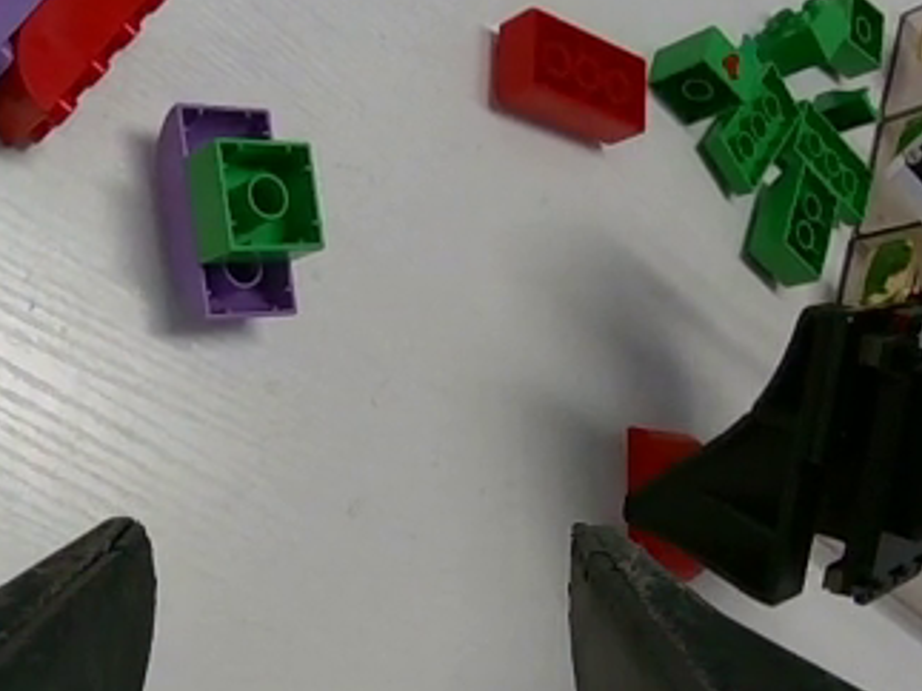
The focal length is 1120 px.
Q1. If you scanned the image starting at its left edge, which would you reach last, the red lego @ <569, 81> or the square green brick @ <252, 189>?
A1. The red lego.

Q2. When pixel columns are numbered from the left, which object has the smaller column index, the red lego @ <569, 81> or the square green brick @ <252, 189>?
A2. The square green brick.

